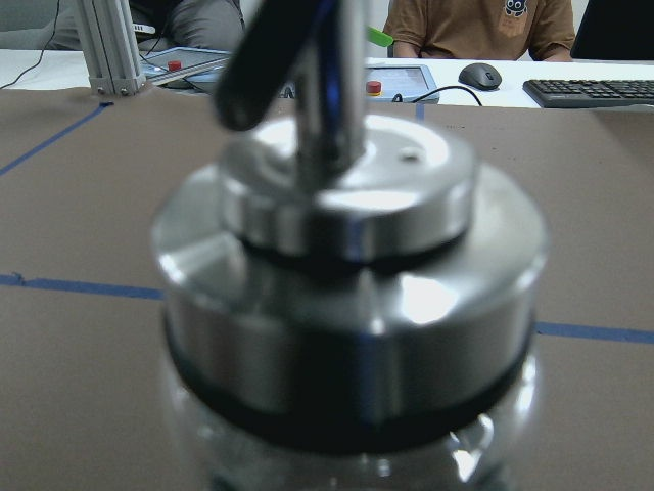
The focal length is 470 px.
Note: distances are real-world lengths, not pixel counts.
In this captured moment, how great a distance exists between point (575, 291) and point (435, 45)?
1.282m

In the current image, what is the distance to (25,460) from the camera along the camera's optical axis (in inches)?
8.21

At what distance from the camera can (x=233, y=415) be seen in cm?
10.0

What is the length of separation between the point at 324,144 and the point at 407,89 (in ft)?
2.914

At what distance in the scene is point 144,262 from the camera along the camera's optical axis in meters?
0.331

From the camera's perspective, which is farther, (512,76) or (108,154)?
(512,76)

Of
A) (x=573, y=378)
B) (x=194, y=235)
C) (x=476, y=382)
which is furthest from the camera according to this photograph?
(x=573, y=378)

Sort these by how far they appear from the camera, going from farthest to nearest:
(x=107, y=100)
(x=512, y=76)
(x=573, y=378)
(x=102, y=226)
(x=512, y=76) → (x=107, y=100) → (x=102, y=226) → (x=573, y=378)

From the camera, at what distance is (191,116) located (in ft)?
1.892

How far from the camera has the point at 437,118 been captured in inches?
22.37

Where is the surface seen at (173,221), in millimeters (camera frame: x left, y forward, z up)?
(36, 110, 5)

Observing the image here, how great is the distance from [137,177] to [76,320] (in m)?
0.193

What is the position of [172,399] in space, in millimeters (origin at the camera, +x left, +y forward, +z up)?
(78, 235, -77)

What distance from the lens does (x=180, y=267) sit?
0.093 meters

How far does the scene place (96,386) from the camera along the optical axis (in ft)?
0.795

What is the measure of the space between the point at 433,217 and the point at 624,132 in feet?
1.817

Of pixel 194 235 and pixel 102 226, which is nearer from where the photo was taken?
pixel 194 235

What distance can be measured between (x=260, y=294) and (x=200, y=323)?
14 millimetres

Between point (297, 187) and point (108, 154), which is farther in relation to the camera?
point (108, 154)

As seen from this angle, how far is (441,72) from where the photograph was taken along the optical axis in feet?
3.486

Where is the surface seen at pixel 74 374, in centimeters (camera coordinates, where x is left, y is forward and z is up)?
(13.4, 24.9, -6.9)

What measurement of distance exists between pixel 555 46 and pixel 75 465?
59.75 inches

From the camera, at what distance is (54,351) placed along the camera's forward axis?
0.262 meters
